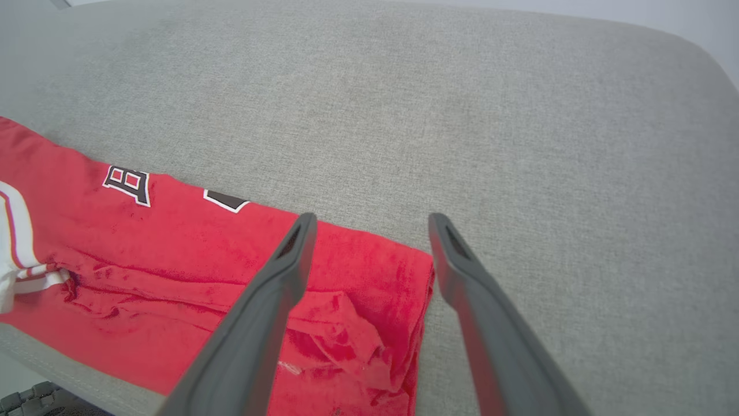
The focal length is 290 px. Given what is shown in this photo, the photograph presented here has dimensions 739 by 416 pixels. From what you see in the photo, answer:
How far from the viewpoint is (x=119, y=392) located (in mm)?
188

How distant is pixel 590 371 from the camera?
0.17m

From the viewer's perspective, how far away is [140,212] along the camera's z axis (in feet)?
0.75

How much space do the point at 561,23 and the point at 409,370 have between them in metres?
0.40

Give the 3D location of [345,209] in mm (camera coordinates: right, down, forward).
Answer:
(-17, 4, 217)

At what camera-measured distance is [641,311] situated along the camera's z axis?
0.18 meters

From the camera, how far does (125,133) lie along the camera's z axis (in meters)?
0.28

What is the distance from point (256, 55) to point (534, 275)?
1.141 ft

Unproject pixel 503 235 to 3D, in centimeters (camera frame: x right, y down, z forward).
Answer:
(9.7, 2.2, 20.2)

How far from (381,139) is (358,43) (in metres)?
0.15

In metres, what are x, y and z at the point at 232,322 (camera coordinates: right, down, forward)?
(-0.031, 0.027, 0.065)

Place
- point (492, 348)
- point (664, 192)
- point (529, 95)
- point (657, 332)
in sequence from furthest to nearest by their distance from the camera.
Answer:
point (529, 95)
point (664, 192)
point (657, 332)
point (492, 348)

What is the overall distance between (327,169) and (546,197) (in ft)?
0.56

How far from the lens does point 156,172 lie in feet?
0.82

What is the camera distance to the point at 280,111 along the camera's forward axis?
269 mm

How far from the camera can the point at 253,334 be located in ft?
0.21

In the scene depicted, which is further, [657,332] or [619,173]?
[619,173]

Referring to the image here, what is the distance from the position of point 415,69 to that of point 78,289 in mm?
349

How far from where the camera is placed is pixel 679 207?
20.4 cm

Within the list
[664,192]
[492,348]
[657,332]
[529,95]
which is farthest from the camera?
[529,95]

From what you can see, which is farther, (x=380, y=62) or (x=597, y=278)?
(x=380, y=62)

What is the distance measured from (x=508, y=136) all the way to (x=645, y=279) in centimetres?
14.1

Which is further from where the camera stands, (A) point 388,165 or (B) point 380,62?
(B) point 380,62
